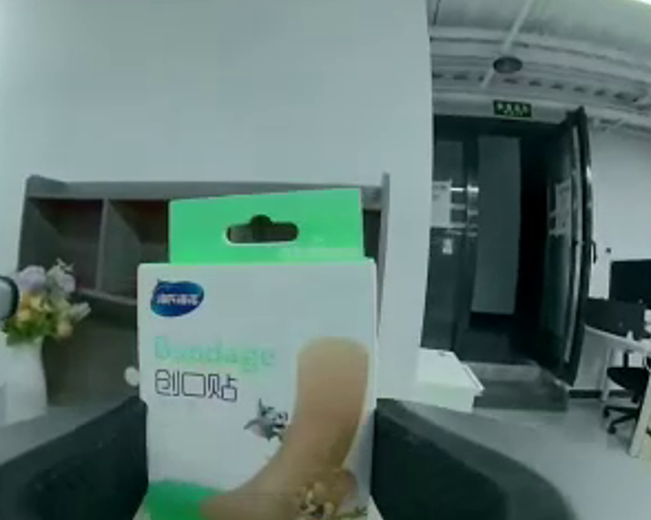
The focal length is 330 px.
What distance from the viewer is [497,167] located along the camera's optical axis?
3259mm

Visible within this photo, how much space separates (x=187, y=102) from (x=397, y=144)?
50.4 centimetres

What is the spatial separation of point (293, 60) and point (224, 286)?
2.460 feet

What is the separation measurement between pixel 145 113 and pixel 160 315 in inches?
33.95

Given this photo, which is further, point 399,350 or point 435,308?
point 435,308

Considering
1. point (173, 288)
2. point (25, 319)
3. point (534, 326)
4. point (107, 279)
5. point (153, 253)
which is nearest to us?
point (173, 288)

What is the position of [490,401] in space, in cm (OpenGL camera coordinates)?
(153.9, -129.0, -292.5)

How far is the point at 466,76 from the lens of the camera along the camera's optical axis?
2746mm

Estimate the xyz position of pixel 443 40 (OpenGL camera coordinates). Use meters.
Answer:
(0.874, 1.485, -2.054)

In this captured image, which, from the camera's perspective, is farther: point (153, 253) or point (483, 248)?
point (483, 248)

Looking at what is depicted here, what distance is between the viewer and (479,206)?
328.0cm

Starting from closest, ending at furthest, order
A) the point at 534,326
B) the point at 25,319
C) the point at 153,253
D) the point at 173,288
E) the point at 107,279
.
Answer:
the point at 173,288 → the point at 25,319 → the point at 107,279 → the point at 153,253 → the point at 534,326

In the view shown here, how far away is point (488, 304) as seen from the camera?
10.765ft

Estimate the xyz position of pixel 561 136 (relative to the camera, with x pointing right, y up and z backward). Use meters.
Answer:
(2.245, 1.103, -2.805)

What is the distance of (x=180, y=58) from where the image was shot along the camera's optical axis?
71.6 centimetres

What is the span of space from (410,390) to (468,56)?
2.443 m

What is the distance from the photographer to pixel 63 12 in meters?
0.785

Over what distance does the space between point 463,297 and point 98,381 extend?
3193 millimetres

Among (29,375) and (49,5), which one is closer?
(29,375)

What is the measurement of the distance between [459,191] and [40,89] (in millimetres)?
3360

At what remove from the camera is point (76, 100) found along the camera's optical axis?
76.5 centimetres

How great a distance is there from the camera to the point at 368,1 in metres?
0.658

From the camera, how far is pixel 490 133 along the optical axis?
3.261 metres
